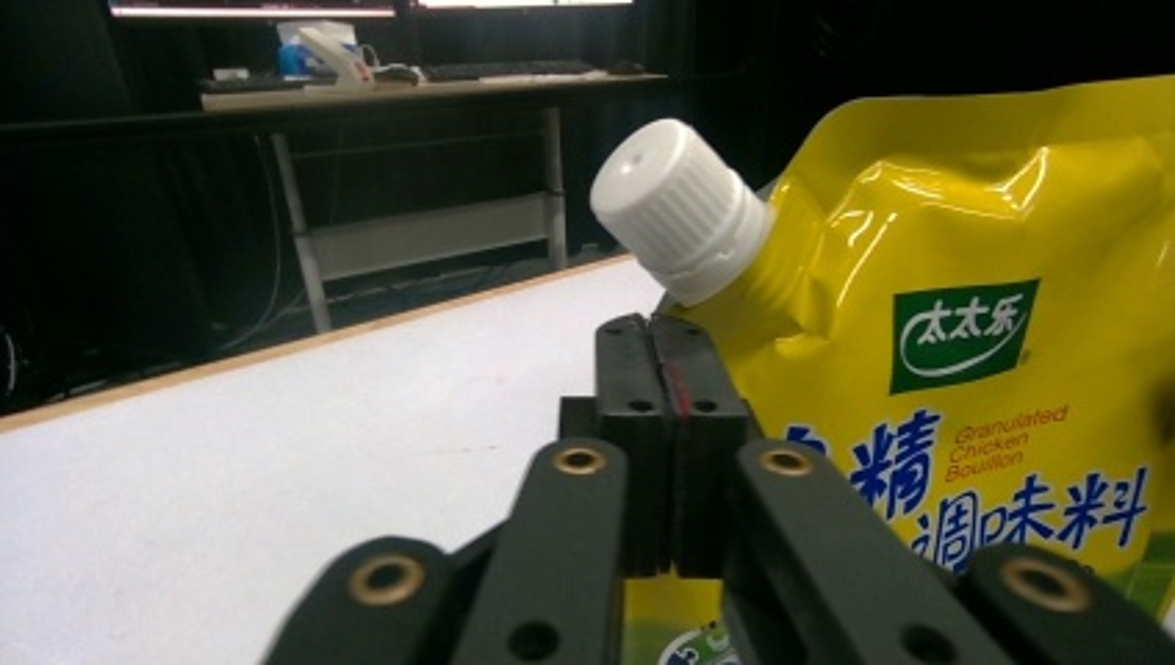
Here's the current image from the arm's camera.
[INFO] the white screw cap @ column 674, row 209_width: 2.3 centimetres
